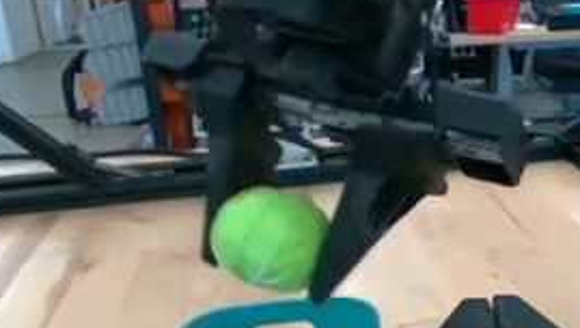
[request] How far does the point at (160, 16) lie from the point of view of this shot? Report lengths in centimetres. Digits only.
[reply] 263.9
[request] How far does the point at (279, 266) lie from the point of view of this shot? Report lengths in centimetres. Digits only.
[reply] 28.4
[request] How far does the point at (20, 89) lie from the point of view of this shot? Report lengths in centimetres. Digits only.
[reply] 460.5
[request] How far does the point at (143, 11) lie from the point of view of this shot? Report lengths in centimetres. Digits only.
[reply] 264.0
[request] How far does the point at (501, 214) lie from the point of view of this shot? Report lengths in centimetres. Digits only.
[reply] 61.7
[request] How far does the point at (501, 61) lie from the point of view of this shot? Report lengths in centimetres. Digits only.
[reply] 261.0
